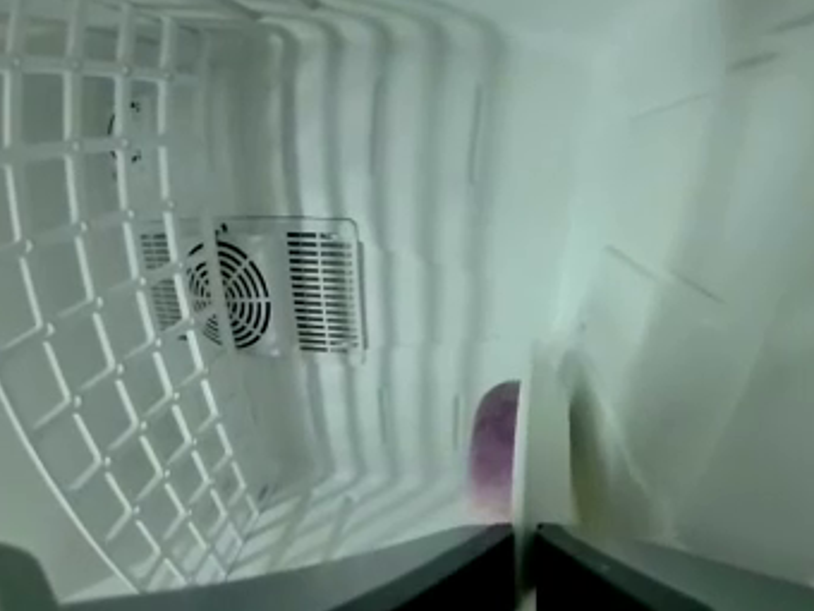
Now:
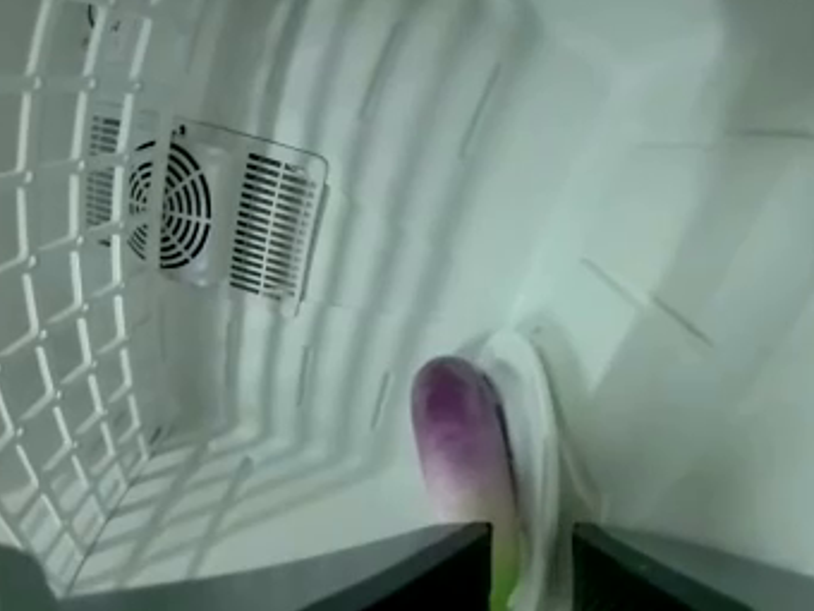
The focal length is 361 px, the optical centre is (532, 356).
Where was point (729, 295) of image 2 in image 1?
[733, 250]
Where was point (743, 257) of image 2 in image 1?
[738, 205]
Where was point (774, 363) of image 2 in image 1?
[787, 312]
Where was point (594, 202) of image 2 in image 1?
[607, 188]
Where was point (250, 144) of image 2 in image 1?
[285, 225]
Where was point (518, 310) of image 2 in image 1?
[560, 312]
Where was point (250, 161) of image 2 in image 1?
[289, 239]
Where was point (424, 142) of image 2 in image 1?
[434, 179]
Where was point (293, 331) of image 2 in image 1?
[365, 378]
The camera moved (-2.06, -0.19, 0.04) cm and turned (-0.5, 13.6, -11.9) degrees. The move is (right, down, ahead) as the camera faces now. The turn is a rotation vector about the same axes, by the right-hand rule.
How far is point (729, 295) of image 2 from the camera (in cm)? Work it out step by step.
In image 1: (733, 250)
Lens distortion: too large to triangulate
Depth ≈ 9.5 cm
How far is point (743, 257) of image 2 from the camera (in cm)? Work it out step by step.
In image 1: (738, 205)
Lens distortion: too large to triangulate
Depth ≈ 9.3 cm
